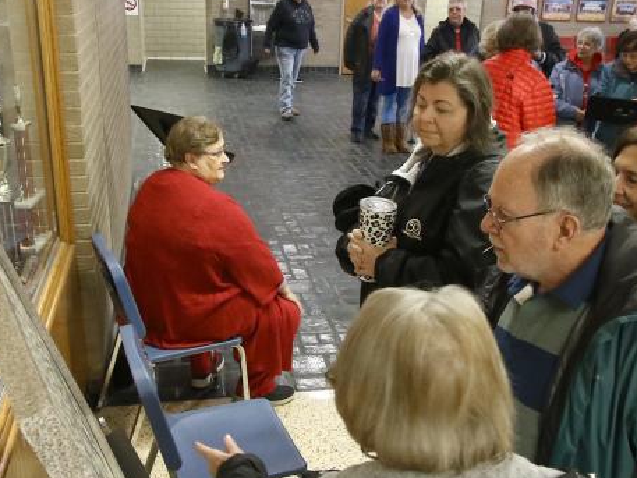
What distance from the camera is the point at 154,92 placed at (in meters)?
11.4

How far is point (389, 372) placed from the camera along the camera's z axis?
100cm

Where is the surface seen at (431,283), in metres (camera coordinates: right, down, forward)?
(0.33, 0.14, 2.32)

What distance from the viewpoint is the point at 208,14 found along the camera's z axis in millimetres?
14044

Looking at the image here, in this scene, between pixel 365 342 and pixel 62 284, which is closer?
pixel 365 342

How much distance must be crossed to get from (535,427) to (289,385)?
2.24m

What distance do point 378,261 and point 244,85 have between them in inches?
417

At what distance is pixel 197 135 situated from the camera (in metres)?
3.21

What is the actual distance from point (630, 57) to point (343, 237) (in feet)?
14.2

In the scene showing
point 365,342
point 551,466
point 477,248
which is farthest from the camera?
point 477,248

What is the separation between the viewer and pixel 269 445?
249 centimetres

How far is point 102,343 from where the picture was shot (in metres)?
3.57

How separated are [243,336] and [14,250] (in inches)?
42.1

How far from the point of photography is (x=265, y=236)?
19.2 feet

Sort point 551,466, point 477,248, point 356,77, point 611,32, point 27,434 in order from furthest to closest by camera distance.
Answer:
point 611,32 → point 356,77 → point 477,248 → point 551,466 → point 27,434

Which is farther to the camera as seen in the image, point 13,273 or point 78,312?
point 78,312

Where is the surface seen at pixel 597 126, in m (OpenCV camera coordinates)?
(2.25, -0.90, 6.57)

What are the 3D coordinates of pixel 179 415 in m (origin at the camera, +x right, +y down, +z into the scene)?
(-0.50, 0.63, 2.70)

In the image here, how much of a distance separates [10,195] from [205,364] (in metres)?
1.33

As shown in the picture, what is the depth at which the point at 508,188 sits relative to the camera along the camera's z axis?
1684 millimetres

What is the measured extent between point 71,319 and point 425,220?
1560 millimetres

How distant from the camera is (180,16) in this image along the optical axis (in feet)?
47.5

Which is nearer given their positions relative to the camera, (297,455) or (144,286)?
(297,455)
